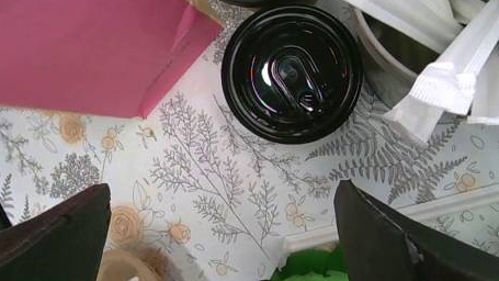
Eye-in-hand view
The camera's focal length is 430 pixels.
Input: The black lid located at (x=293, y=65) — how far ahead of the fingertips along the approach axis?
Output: ~14.1 centimeters
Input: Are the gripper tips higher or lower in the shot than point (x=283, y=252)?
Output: higher
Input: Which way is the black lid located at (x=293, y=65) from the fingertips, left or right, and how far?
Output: right by 4.5 centimeters
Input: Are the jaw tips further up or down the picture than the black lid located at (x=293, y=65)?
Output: down
